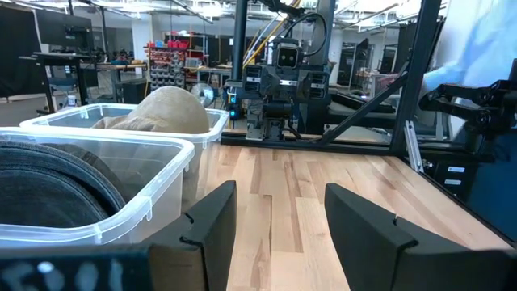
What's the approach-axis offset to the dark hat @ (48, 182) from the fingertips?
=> 3.9 in
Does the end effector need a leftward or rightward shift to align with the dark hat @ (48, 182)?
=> left
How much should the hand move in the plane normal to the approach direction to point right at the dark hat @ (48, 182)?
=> left by 7.5 in, then down by 1.9 in
